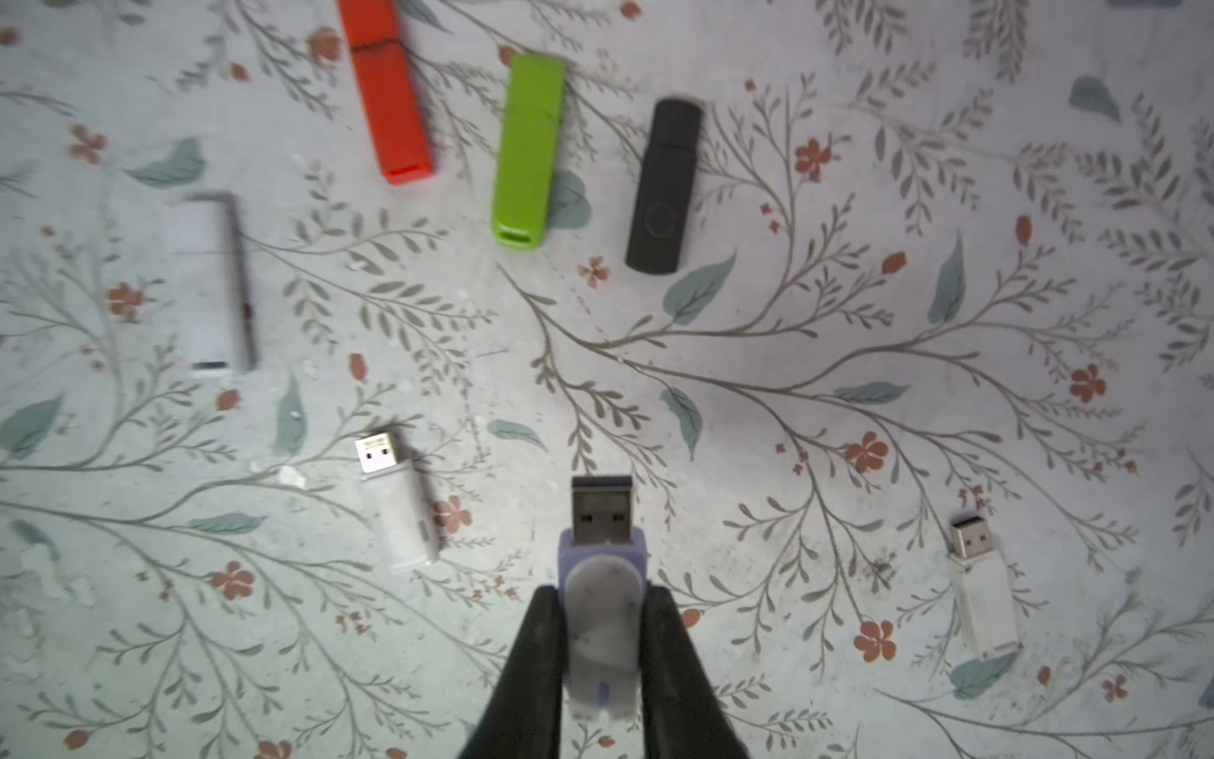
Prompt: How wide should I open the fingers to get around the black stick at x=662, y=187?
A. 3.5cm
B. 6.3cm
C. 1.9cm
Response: C

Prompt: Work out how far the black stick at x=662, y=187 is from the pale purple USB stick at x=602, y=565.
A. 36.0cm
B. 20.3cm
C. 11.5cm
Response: C

